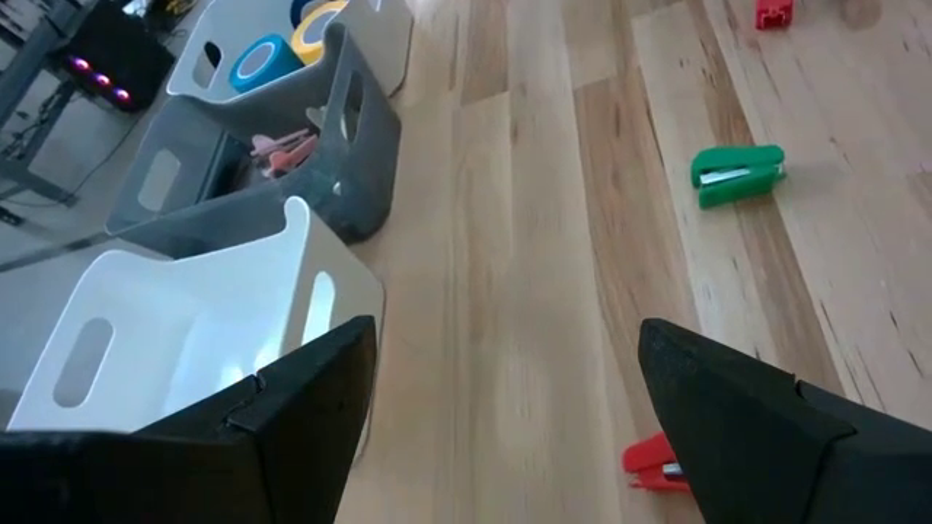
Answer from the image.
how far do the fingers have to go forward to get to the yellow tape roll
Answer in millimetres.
~339 millimetres
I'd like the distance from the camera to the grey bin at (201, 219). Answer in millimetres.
~292 millimetres
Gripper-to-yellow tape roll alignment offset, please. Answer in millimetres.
left: 146 millimetres, up: 105 millimetres
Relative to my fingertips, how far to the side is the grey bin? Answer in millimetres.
left: 177 millimetres
